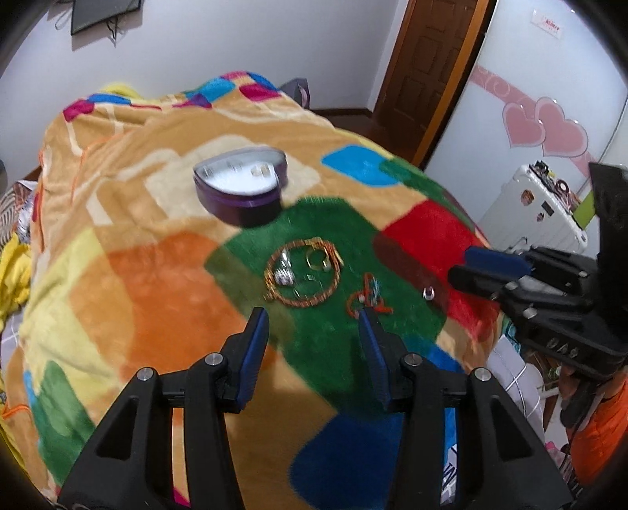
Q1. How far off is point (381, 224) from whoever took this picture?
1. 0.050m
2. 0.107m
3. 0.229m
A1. 3.

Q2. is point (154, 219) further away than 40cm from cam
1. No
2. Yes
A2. 1.

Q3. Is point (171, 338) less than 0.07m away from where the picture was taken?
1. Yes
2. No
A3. 2.

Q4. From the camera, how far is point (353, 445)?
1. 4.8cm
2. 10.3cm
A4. 2.

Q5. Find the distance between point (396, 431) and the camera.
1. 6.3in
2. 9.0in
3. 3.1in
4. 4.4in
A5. 4.

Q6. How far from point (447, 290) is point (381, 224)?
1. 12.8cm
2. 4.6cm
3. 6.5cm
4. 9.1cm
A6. 4.

